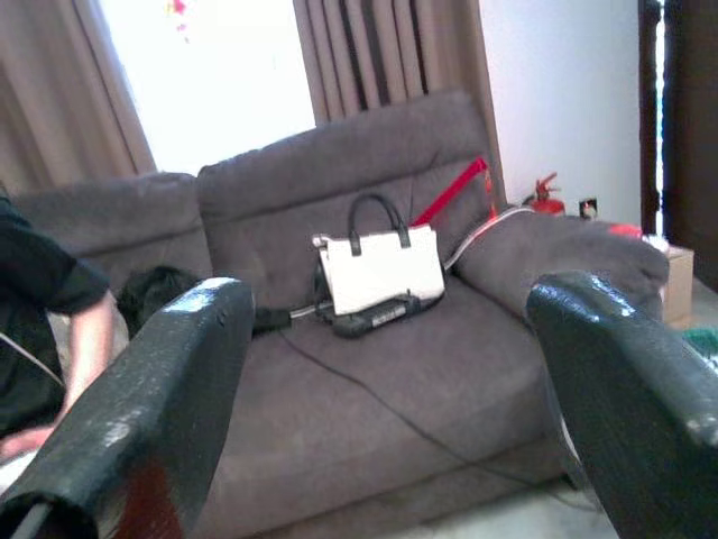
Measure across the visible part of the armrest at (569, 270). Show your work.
True span: about 48.4 cm
Opposite edges: (461, 257), (664, 282)
Apparent span = sqrt((664 - 461)^2 + (282 - 257)^2) = 205 px
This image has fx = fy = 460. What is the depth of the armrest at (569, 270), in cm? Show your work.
Distance = focal length * true span / apparent span = 460 * 48.4 / 205 = 108.6 cm
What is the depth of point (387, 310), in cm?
102.7
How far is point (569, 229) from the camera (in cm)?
101.8
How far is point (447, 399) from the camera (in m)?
0.86
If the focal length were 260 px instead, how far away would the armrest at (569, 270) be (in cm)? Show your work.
Distance = focal length * true span / apparent span = 260 * 48.4 / 205 = 61.4 cm
